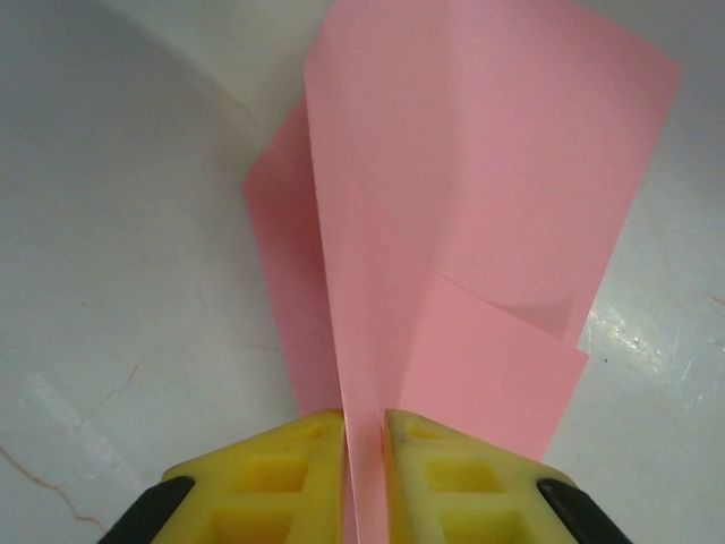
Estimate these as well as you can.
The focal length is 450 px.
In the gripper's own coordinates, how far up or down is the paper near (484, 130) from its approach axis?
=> 51 millimeters up
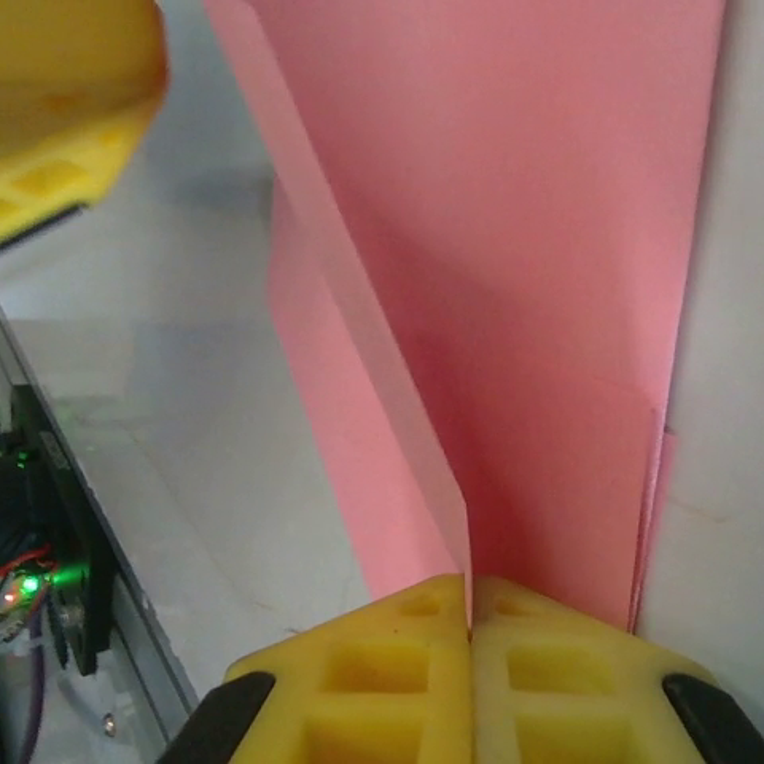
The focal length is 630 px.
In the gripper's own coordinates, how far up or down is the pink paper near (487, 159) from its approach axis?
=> 60 millimeters up
